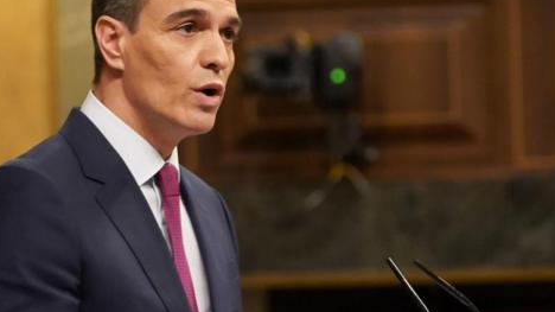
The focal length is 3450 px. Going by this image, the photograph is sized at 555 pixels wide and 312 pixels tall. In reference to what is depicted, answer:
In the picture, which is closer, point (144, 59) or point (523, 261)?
point (144, 59)

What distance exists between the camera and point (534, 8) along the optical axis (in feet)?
38.5

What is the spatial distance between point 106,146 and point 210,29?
17 cm

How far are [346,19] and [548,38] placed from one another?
2.33 feet

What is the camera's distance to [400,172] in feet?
38.6

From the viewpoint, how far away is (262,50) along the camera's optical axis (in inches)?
452

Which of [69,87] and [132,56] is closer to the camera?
[132,56]

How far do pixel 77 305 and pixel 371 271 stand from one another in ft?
26.8

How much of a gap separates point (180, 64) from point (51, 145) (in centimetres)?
16

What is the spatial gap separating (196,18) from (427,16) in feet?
27.0

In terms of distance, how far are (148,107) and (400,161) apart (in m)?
8.11

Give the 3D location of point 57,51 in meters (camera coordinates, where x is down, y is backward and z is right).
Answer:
(-0.38, -12.44, -0.79)

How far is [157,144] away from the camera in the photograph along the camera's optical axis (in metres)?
3.76

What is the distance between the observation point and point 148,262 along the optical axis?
3.57 meters

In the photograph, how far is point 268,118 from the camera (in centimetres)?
1194

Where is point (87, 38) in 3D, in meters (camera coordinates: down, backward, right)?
(-0.42, -12.29, -0.68)

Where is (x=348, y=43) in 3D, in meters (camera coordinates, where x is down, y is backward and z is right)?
(-0.37, -11.46, 0.23)

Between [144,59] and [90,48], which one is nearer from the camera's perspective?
[144,59]

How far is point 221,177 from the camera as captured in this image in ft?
38.9

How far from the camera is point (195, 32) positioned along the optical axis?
370cm

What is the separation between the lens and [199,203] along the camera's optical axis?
3.91 metres
